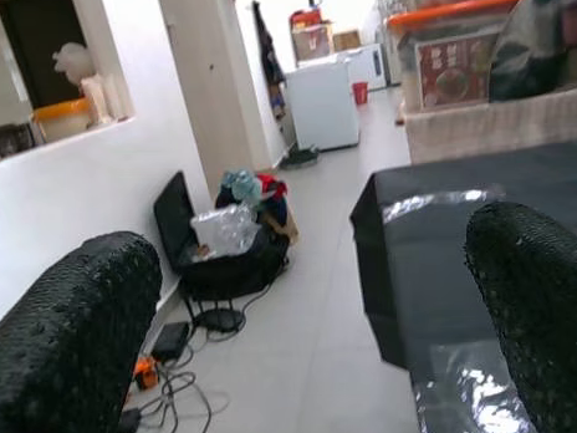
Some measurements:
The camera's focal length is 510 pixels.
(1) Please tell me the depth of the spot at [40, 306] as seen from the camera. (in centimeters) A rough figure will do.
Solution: 7 cm or so.
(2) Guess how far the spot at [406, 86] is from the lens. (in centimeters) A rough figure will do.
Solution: 138 cm or so.
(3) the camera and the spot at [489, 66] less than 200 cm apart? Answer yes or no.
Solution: yes
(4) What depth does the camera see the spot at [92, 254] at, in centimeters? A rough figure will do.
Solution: It's about 8 cm away.
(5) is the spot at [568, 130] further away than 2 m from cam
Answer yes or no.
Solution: no
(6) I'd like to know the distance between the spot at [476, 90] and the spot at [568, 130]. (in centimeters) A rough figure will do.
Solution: Somewhere around 25 cm.
